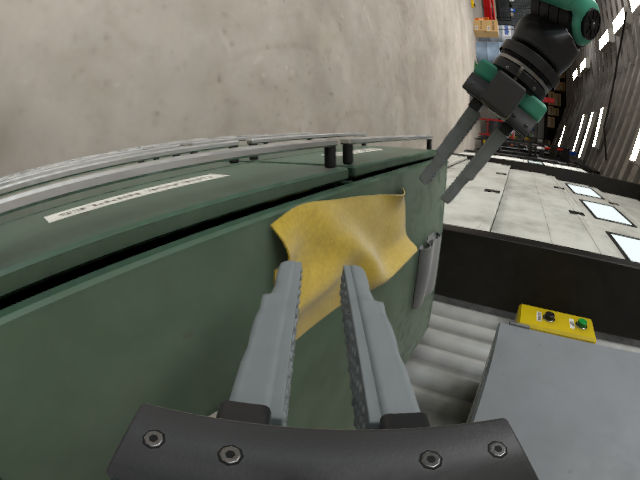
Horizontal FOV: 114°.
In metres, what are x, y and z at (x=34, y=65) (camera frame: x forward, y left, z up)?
(0.574, 0.829, 0.506)

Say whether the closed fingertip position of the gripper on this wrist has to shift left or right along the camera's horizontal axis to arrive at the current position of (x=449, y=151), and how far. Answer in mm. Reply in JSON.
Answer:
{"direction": "right", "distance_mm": 135}

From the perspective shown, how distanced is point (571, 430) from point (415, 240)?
35.6cm

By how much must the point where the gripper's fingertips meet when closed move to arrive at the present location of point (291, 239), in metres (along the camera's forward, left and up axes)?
(0.042, 0.019, 0.020)

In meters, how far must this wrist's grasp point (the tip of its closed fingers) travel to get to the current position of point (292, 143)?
0.125

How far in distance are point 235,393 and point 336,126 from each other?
2004mm

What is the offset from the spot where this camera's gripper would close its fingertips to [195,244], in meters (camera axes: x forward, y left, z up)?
(-0.011, 0.064, 0.017)

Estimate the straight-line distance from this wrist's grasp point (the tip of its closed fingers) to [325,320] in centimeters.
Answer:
12.9

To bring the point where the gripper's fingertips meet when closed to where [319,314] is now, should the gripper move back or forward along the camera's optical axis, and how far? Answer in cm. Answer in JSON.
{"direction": "forward", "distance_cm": 10.3}

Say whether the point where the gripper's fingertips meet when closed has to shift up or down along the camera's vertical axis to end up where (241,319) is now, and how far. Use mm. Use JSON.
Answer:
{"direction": "down", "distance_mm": 30}

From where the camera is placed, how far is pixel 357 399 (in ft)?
0.282

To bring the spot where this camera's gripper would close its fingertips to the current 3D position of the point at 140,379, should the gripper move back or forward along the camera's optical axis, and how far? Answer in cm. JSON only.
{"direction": "back", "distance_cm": 3.1}

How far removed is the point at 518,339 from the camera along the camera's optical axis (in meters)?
0.448

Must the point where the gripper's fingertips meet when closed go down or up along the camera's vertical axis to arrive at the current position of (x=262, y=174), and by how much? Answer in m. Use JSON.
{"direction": "up", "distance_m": 0.077}

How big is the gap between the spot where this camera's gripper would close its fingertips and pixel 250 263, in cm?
5.0

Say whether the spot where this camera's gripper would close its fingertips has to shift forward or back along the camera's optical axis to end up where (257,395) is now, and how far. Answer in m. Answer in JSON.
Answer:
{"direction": "back", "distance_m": 0.093}

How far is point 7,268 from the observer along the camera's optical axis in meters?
0.091

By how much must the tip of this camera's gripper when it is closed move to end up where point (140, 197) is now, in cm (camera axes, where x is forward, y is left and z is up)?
(4.0, 13.0, 5.0)

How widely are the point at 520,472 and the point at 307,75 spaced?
1.828m

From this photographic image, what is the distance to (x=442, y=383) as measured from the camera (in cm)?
56.6
